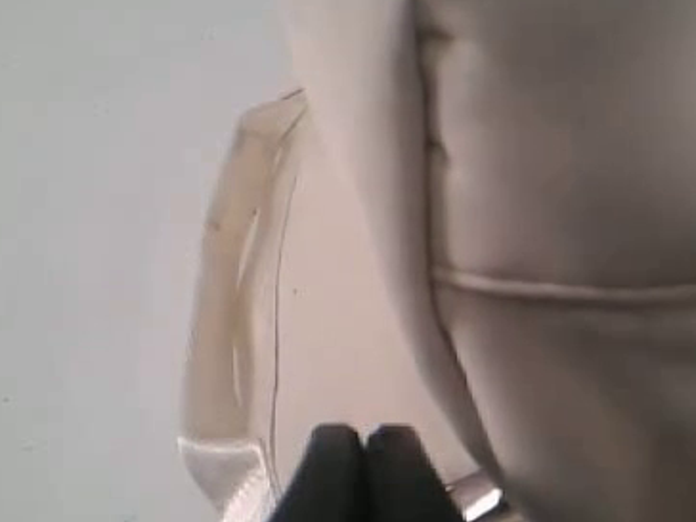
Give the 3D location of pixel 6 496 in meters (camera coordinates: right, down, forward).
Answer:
(-0.090, 0.062, 0.253)

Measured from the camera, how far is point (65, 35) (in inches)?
17.57

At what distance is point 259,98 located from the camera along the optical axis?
38.3 cm

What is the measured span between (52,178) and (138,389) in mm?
123

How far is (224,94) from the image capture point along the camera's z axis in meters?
0.389

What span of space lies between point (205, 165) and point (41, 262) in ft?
0.229

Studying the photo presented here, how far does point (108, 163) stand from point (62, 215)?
0.104ft

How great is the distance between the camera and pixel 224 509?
0.771 ft

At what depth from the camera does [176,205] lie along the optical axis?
0.339 m

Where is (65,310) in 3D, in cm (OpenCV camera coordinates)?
(-9.1, 1.6, 30.4)

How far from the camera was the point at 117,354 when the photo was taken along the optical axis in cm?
28.6

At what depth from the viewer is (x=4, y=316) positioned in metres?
0.307

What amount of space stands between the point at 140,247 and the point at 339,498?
24.0 centimetres

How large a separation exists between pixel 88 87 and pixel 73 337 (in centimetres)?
15.3

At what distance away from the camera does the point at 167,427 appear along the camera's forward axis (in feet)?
0.860

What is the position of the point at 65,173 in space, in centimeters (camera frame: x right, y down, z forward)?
(-10.8, -3.4, 36.2)

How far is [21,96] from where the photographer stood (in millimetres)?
409
